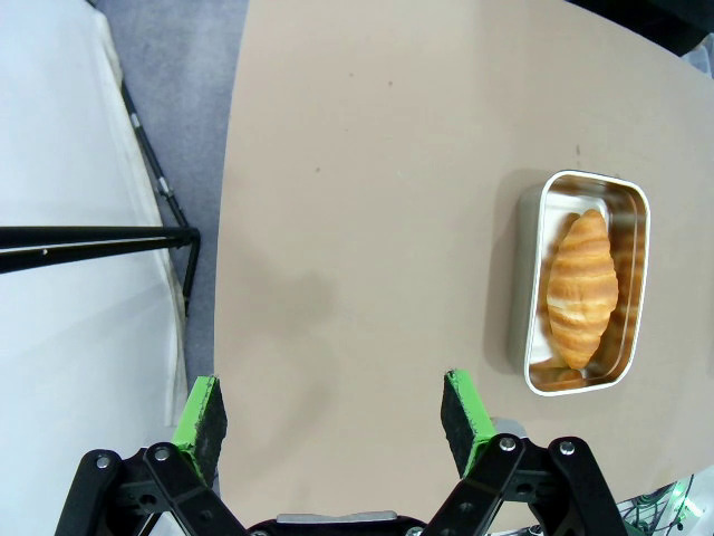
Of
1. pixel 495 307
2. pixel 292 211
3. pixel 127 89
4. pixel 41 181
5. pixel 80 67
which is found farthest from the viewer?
pixel 127 89

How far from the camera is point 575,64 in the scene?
0.33 meters

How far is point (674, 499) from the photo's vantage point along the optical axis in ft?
1.96

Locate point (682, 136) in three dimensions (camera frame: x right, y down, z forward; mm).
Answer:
(387, -163, 350)

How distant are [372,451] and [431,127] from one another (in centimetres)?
29.5

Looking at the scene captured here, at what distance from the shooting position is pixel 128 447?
0.75 meters

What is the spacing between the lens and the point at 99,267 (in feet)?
2.59

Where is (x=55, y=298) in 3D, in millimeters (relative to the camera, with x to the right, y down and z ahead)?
(-580, 48, 625)

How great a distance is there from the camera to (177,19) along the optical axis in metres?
1.04

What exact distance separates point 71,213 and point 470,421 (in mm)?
931

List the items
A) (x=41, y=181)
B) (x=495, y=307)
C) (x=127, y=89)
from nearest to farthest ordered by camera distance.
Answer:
(x=495, y=307)
(x=41, y=181)
(x=127, y=89)

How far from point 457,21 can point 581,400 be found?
1.309 feet

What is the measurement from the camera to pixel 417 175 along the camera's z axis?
1.076 feet

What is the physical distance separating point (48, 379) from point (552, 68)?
0.87m

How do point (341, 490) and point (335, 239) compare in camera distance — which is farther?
point (341, 490)

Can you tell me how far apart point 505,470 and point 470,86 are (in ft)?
1.06

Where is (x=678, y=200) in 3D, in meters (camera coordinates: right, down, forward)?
(0.372, -0.085, 0.358)

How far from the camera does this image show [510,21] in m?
0.32

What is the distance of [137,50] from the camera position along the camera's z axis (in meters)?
1.04

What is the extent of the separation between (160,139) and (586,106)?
1.15 metres

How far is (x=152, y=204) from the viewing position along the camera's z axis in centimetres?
108.4

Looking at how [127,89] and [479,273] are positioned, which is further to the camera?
[127,89]

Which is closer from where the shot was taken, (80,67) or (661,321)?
(661,321)
